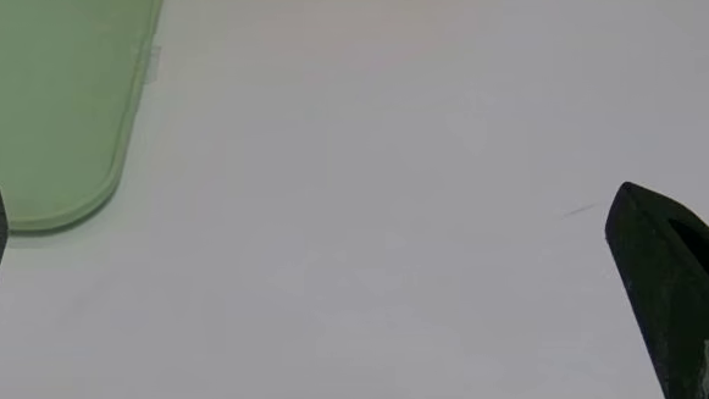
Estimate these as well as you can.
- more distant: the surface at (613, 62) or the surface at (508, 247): The surface at (613, 62).
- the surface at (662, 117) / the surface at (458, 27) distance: 11.1 centimeters.
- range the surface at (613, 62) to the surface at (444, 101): 9.0 centimeters.
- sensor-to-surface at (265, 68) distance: 40.8 centimeters.
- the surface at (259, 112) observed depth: 38.6 centimeters.
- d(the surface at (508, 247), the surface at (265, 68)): 15.6 centimeters.
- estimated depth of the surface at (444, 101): 39.6 centimeters.
